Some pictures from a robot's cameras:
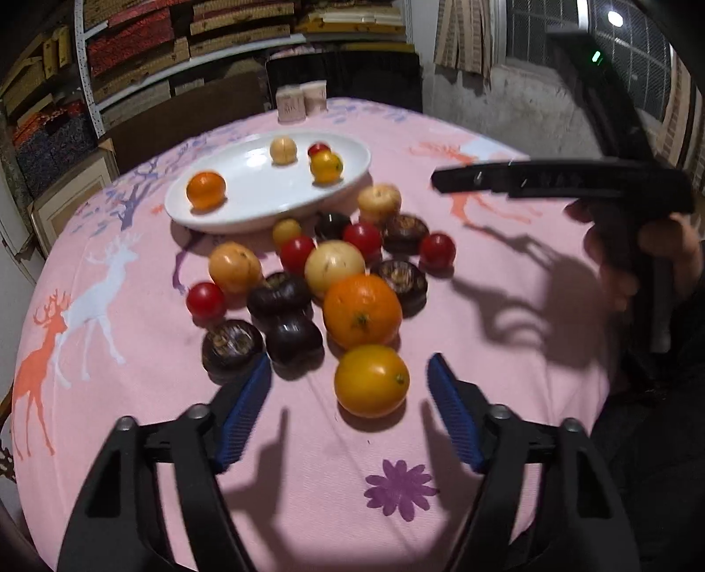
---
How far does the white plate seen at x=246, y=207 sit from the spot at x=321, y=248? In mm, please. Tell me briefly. That's roughly 146 millimeters.
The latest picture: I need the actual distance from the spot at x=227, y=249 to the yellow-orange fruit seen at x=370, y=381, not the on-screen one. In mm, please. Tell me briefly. That's roughly 142 millimeters.
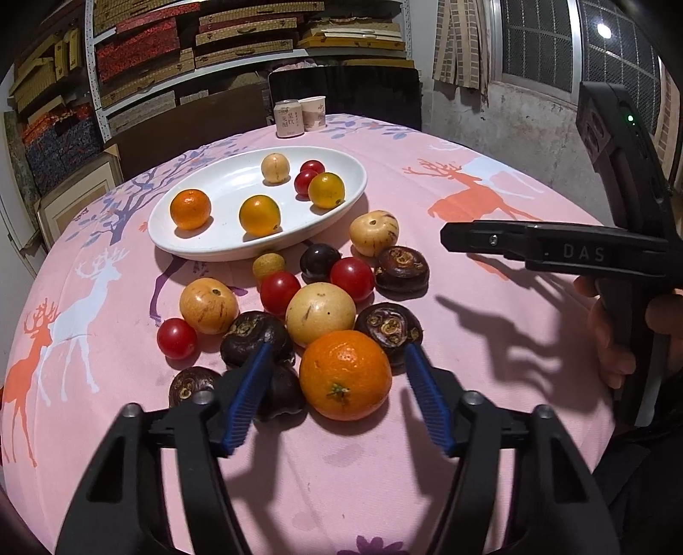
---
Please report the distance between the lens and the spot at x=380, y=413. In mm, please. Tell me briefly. 128 millimeters, roughly.
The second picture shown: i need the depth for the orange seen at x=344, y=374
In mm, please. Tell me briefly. 109 millimeters or so.
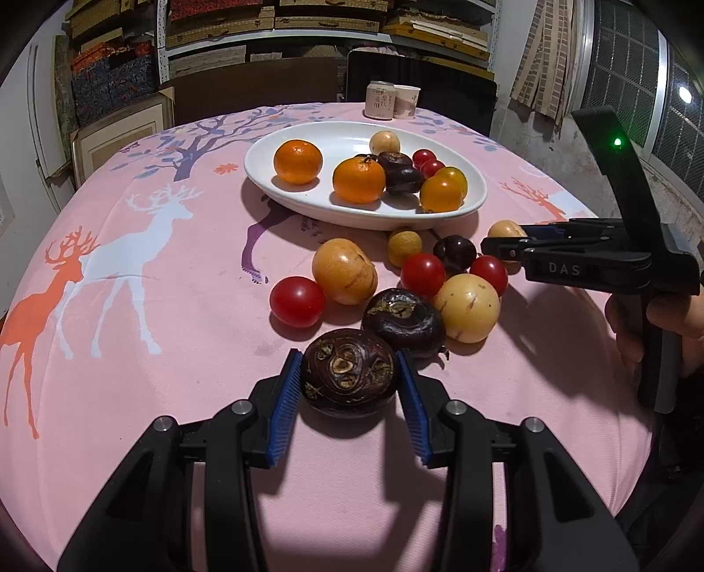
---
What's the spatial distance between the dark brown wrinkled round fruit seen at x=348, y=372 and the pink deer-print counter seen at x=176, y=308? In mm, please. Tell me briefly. Best guess: 125 millimeters.
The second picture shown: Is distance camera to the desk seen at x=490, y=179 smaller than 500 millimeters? yes
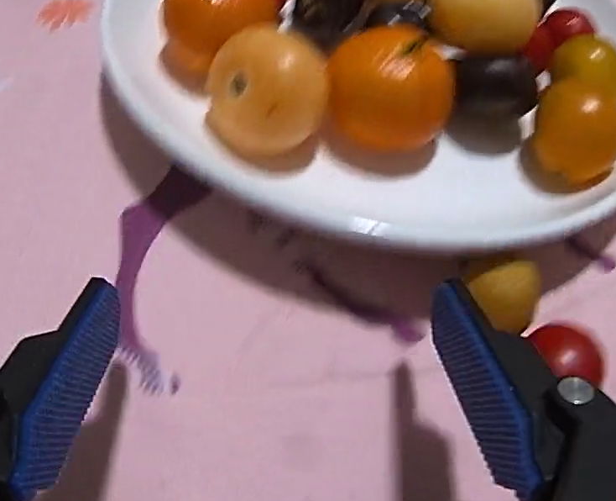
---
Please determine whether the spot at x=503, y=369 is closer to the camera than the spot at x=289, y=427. yes
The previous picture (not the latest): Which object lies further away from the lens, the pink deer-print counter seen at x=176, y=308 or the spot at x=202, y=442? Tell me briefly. The farther one is the pink deer-print counter seen at x=176, y=308.
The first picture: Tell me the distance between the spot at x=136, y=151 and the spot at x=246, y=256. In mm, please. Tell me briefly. The distance is about 1386 millimeters.
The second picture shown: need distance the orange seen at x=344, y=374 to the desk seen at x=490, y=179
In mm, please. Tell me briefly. Roughly 373 millimeters in a straight line.
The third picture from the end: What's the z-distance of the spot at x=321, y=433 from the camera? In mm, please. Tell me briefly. Roughly 122 millimeters.
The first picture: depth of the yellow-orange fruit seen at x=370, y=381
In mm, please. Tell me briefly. Around 118 millimeters.
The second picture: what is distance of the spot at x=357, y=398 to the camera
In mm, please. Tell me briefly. Its depth is about 106 millimeters.
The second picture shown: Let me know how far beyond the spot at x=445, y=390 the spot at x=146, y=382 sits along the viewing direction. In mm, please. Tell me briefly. Depth difference is 61 millimeters.
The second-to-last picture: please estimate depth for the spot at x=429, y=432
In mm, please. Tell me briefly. Somewhere near 67 millimeters.
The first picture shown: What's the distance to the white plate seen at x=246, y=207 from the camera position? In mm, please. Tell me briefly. Approximately 275 millimeters.
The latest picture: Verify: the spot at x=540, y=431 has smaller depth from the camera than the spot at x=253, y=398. yes
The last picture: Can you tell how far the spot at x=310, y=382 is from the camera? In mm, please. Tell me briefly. The spot at x=310, y=382 sits about 148 millimeters away.
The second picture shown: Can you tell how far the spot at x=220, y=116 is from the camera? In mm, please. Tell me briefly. Its depth is about 1075 millimeters.
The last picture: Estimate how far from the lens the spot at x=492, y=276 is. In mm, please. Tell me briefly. Roughly 143 millimeters.
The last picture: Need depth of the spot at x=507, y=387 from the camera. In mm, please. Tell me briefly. 84 millimeters, roughly.
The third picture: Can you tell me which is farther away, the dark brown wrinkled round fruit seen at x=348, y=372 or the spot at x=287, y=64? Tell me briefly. Looks like the spot at x=287, y=64.
